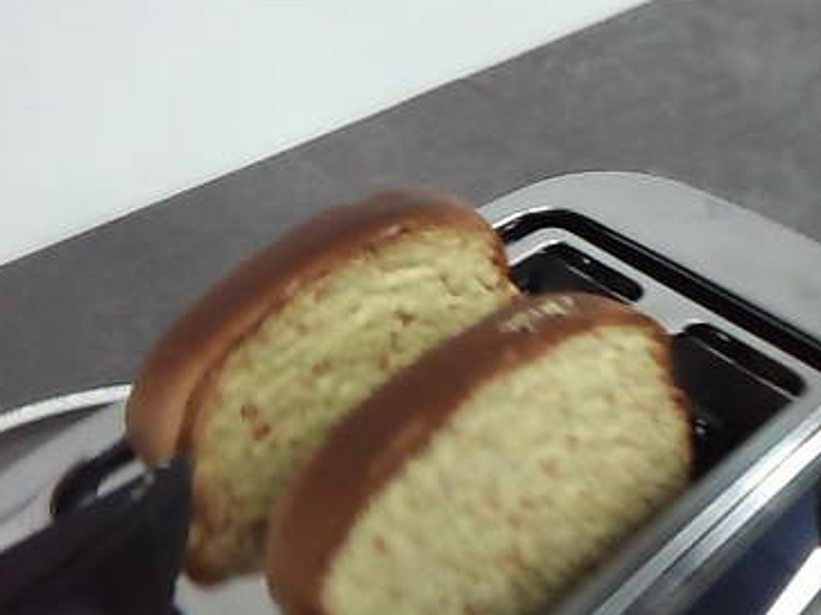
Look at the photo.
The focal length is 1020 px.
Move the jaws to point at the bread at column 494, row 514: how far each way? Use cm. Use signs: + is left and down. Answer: [0.3, 4.7]
